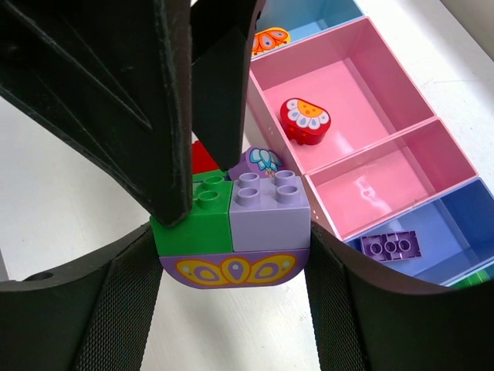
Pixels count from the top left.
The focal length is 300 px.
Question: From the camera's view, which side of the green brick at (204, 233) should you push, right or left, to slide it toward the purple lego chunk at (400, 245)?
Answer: left

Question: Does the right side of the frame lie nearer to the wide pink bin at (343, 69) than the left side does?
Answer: yes

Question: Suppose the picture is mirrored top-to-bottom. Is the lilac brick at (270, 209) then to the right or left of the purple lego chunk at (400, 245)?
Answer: left

